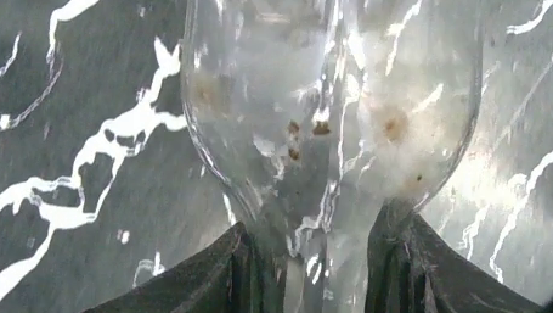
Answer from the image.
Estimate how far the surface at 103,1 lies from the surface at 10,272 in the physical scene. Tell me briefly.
roughly 0.109 m
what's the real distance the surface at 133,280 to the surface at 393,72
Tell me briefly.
Just about 0.149 m.
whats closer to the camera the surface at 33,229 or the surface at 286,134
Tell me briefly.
The surface at 286,134 is closer to the camera.
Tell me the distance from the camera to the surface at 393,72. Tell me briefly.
0.108 m, roughly.
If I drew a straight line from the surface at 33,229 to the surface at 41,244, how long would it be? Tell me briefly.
Around 0.006 m, point to point.
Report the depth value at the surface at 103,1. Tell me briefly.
0.207 m, roughly.
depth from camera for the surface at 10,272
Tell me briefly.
I'd estimate 0.219 m.
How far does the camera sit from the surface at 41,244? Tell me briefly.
That's 0.217 m.
